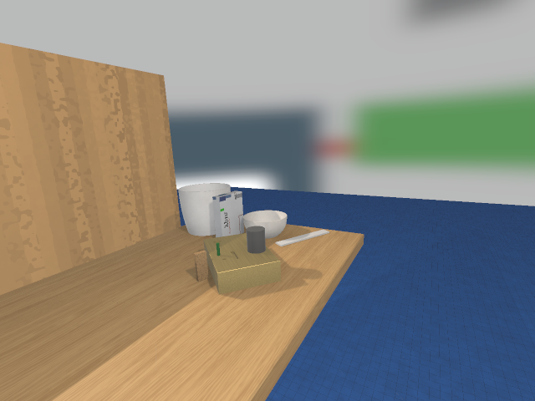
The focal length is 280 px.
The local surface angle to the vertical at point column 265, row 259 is 88°.
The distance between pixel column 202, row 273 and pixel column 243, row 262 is 8.6 centimeters.
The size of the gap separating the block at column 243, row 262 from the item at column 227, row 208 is 7.1 centimeters.
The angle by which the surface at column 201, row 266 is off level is 89°.
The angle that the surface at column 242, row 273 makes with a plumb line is 0°.
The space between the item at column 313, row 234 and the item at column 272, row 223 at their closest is 2.8 centimeters.
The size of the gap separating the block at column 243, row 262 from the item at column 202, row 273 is 0.8 centimeters.
